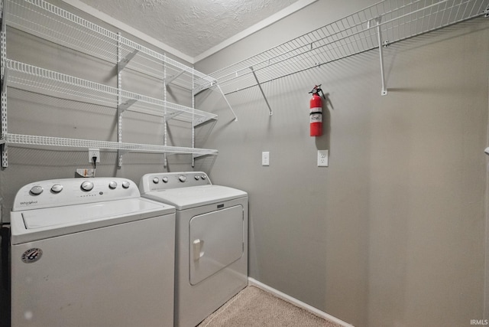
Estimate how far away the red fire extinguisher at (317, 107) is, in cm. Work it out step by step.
Endpoints: (316, 84), (317, 136)
Real size: about 38.8 cm
Size in pixels = sqrt((317 - 316)^2 + (136 - 84)^2) = 52 px
Focal length: about 190 px
Distance from the camera = focal length * real size / size in pixels = 190 * 38.8 / 52 = 141.8 cm
